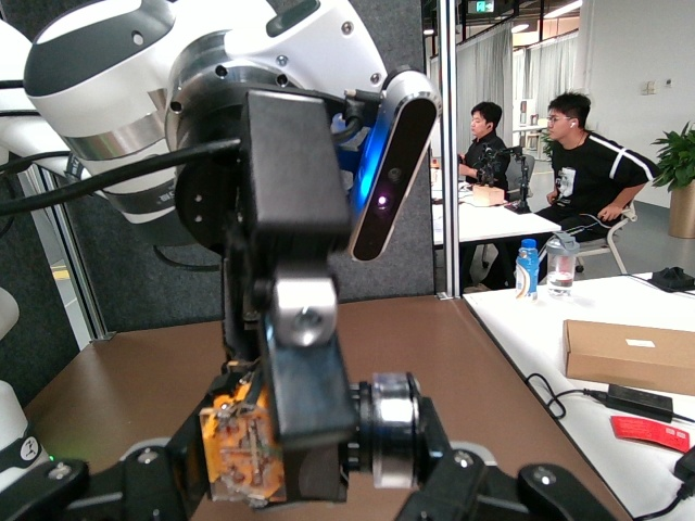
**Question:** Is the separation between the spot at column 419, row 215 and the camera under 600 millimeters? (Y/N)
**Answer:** N

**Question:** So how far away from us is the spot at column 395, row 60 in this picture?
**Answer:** Roughly 122.2 centimeters

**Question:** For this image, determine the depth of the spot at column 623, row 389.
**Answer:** Roughly 87.6 centimeters

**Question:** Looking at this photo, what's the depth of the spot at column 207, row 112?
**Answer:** Roughly 18.3 centimeters

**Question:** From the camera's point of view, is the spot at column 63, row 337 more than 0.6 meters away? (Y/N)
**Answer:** Y

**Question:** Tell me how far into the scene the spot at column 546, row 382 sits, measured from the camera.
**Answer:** Roughly 93.7 centimeters

